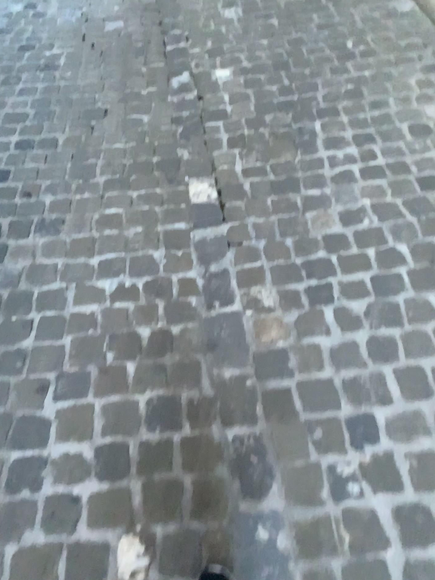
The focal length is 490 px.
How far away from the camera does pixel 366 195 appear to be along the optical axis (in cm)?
172

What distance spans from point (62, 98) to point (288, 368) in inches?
69.3

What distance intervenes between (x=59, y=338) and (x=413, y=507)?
3.31 feet

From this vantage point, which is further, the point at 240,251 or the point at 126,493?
the point at 240,251

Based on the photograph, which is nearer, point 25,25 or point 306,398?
point 306,398

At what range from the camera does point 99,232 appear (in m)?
1.70

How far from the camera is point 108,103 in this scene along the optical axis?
2264mm

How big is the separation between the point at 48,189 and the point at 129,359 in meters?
0.87

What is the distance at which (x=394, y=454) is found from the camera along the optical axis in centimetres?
115

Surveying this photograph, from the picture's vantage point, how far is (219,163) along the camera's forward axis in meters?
1.92

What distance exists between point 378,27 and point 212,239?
168 centimetres

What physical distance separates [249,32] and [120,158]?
1.22 m

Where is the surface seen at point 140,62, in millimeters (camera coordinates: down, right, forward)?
(-1184, -398, 2503)

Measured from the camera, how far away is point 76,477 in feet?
3.82

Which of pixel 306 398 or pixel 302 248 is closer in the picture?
pixel 306 398

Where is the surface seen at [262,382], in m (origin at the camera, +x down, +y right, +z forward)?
(0.25, 0.12, 1.30)

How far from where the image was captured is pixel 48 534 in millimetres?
1088

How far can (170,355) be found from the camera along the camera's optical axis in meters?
1.37

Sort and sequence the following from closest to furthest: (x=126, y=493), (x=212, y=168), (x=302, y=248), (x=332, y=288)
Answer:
1. (x=126, y=493)
2. (x=332, y=288)
3. (x=302, y=248)
4. (x=212, y=168)

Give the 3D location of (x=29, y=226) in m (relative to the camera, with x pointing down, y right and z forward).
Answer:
(-0.23, -0.67, 1.73)

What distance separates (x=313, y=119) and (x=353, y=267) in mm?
845

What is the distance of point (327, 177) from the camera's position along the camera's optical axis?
1.81 metres

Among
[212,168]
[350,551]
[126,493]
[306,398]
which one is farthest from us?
[212,168]
